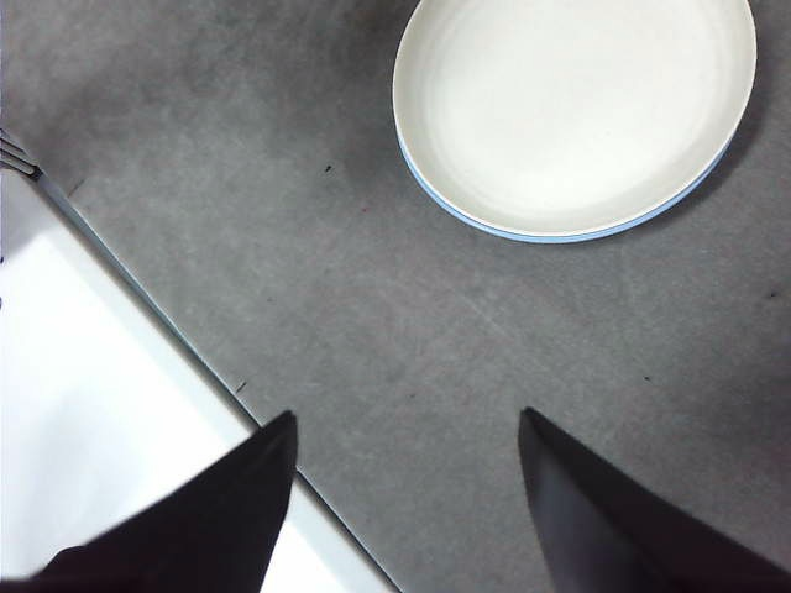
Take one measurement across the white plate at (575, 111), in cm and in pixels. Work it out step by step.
Physical span ≈ 19.1 cm
Edge pixels: (394, 121), (739, 121)
Span in pixels = 739 - 394 = 345 px
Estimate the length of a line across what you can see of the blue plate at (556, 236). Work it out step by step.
Physical span ≈ 19.1 cm
Edge pixels: (394, 121), (740, 121)
Span in pixels = 740 - 394 = 346 px
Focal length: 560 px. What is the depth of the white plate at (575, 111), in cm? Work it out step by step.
Depth = focal length × physical span / span in pixels = 560 × 19.1 / 345 = 31.0 cm
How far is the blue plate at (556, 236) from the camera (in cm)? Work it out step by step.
Depth = focal length × physical span / span in pixels = 560 × 19.1 / 346 = 30.9 cm
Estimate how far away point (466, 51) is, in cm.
37.1
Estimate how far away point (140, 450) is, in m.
0.36
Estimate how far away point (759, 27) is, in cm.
33.4
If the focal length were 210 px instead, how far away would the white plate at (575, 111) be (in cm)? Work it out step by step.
Depth = focal length × physical span / span in pixels = 210 × 19.1 / 345 = 11.6 cm
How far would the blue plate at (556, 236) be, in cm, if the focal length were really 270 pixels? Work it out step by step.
Depth = focal length × physical span / span in pixels = 270 × 19.1 / 346 = 14.9 cm
